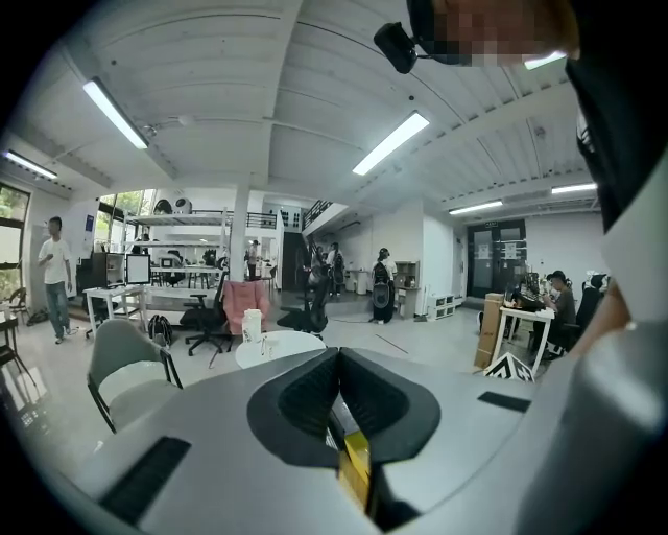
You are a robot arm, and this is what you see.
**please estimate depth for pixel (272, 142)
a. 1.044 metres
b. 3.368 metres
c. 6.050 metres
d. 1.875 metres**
d. 1.875 metres

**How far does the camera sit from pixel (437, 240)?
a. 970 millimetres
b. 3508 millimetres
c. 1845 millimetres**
b. 3508 millimetres

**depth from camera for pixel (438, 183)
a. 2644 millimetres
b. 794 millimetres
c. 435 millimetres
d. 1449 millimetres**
a. 2644 millimetres

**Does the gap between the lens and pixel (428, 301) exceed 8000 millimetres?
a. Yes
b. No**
b. No

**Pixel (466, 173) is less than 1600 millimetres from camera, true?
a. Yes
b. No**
b. No

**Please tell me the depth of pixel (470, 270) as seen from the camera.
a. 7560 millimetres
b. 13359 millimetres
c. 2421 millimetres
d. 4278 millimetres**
d. 4278 millimetres

